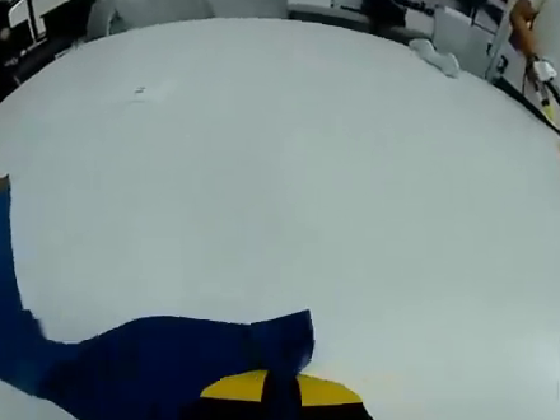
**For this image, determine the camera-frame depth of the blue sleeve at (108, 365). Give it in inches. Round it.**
Roughly 4 inches.

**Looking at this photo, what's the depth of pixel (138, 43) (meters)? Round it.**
Roughly 0.49 meters.

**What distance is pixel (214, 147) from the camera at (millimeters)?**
Roughly 208 millimeters.

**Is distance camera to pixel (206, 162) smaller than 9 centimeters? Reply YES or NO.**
NO.

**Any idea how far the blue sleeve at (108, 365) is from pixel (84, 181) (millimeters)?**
Roughly 153 millimeters.

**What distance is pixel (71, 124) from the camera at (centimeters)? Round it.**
Roughly 24 centimeters.

